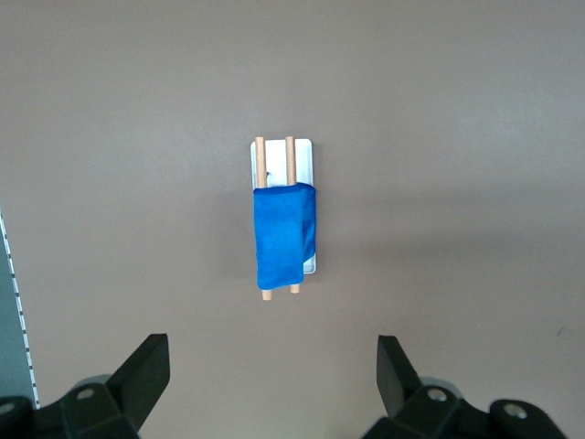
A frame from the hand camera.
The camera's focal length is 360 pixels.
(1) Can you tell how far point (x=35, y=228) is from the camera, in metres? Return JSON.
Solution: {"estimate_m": 0.676}
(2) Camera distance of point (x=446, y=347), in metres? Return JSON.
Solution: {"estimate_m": 0.661}
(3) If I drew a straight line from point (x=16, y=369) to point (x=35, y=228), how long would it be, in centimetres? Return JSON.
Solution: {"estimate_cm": 30.0}
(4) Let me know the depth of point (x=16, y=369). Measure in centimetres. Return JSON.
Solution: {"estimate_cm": 72.0}
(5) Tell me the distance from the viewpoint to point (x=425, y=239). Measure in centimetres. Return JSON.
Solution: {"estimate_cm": 63.4}
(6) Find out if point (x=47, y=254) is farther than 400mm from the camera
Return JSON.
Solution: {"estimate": true}
